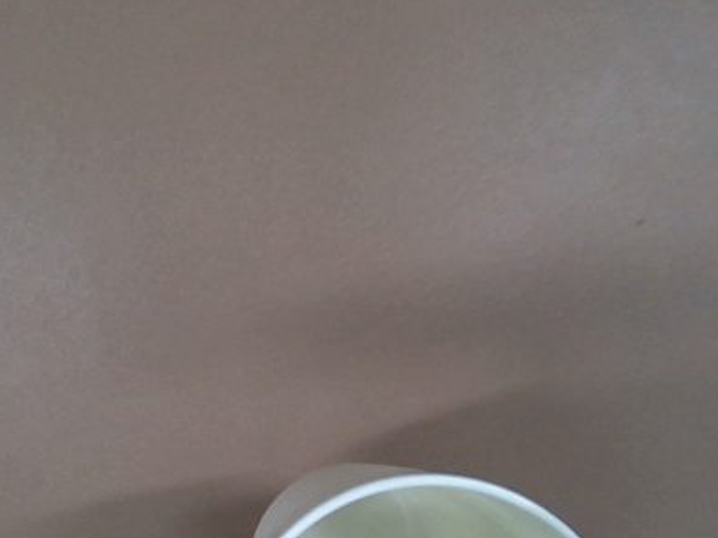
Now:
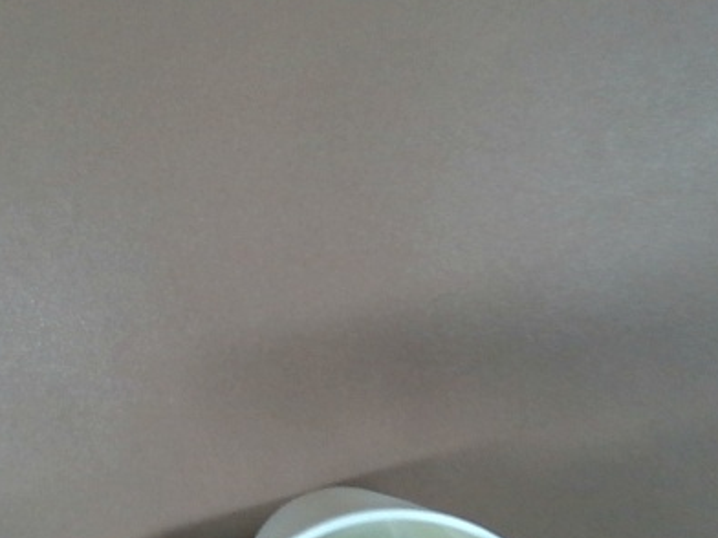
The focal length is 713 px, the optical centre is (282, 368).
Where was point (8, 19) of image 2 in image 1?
out of view
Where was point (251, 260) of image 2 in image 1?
[210, 191]
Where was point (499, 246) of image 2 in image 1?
[423, 184]
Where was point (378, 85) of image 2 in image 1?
[323, 40]
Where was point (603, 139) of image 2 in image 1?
[517, 94]
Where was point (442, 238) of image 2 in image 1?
[375, 177]
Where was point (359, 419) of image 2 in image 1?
[300, 331]
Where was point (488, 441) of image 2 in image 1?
[409, 352]
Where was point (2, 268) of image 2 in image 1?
out of view
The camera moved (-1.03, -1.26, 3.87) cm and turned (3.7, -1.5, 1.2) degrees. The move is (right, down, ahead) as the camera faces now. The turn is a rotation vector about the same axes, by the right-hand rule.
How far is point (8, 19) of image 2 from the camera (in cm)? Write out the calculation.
In image 1: out of view, so can't triangulate
Depth ≈ 20.9 cm
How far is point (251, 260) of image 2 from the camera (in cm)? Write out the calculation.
In image 1: (210, 191)
Lens distortion: small
Corrected for the turn = (210, 191) rotated by (-3.7, 1.5, -1.2) degrees = (227, 241)
Parallax in x = 227 − 251 = -24 px
Pixels from centre = 227 − 282 = -55 px
Depth = (focal length × move right − pixels from centre × move ahead) / parallax = (713 × (-1.03) − (-55) × 3.87) / (-24) = (-734.39 − (-212.85)) / (-24) = -521.54 / (-24) = 21.7 cm
